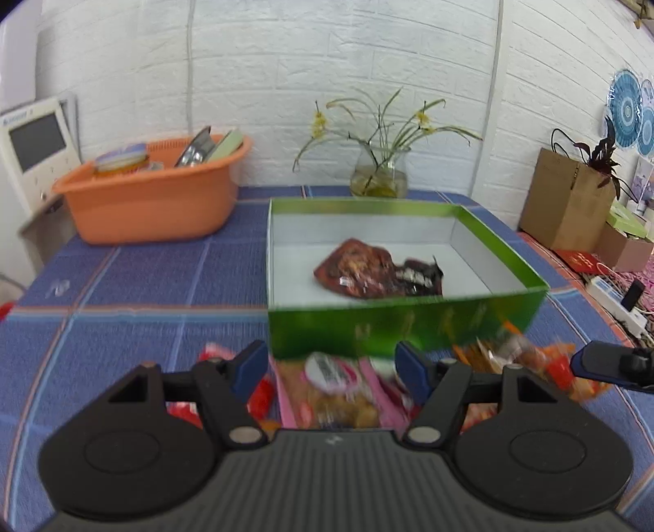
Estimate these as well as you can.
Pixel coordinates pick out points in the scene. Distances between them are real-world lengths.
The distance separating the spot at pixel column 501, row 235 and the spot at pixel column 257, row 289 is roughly 46.2 cm.
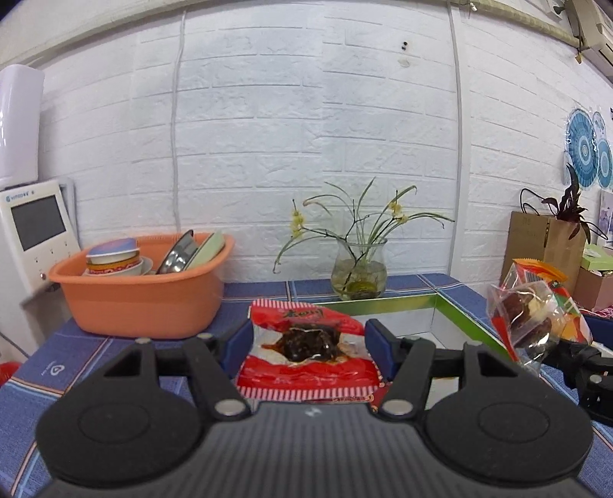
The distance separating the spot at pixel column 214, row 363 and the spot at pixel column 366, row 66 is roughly 66.2 cm.
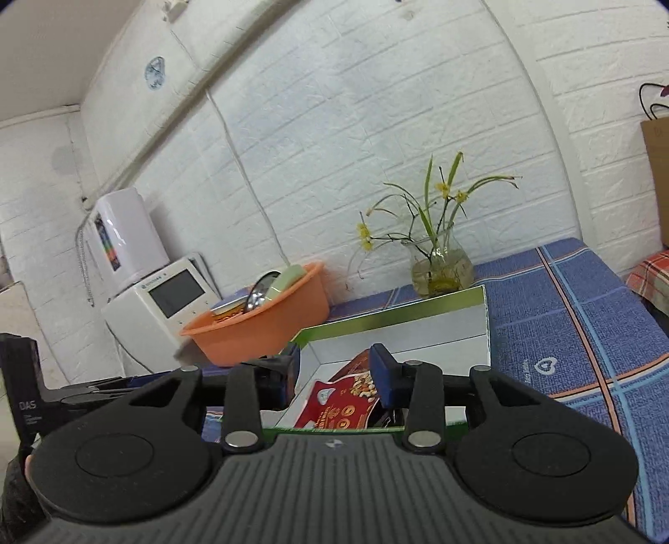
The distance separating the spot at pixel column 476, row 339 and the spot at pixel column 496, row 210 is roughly 30.1 cm.
